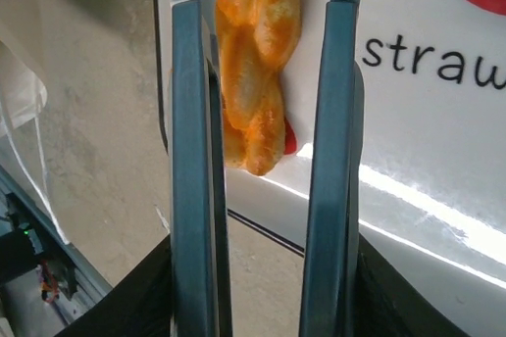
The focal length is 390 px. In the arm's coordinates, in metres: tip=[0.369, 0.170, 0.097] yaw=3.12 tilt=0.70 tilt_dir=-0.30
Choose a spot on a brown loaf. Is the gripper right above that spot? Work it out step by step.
Brown loaf: pixel (257, 7)
Going straight down, the gripper lands at: (396, 145)
Gap right in the image ≈ -0.057 m
Gap up in the image ≈ 0.056 m
Image right, in the arm's axes = (cos(yaw), sin(yaw)) = (cos(3.12), sin(3.12)) = (-1.000, 0.022)
Image up, in the arm's axes = (-sin(yaw), cos(yaw)) = (-0.022, -1.000)
Move = gap right × image right + gap up × image up = -0.057 × (-1.000, 0.022) + 0.056 × (-0.022, -1.000) = (0.056, -0.057) m
New position = tip + move = (0.369, 0.170) + (0.056, -0.057) = (0.425, 0.113) m
Distance to move = √(0.056² + (-0.057)²) = 0.080 m
Lined up (within 0.02 m)? 0.080 ≥ 0.02, so no
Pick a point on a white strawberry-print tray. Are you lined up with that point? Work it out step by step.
White strawberry-print tray: pixel (465, 30)
Going straight down, the gripper lands at: (396, 145)
Gap right in the image ≈ 0.020 m
Gap up in the image ≈ 0.047 m
Image right, in the arm's axes = (cos(yaw), sin(yaw)) = (cos(3.12), sin(3.12)) = (-1.000, 0.022)
Image up, in the arm's axes = (-sin(yaw), cos(yaw)) = (-0.022, -1.000)
Move = gap right × image right + gap up × image up = 0.020 × (-1.000, 0.022) + 0.047 × (-0.022, -1.000) = (-0.021, -0.047) m
New position = tip + move = (0.369, 0.170) + (-0.021, -0.047) = (0.348, 0.123) m
Distance to move = √((-0.021)² + (-0.047)²) = 0.051 m
Lined up (within 0.02 m)? 0.051 ≥ 0.02, so no
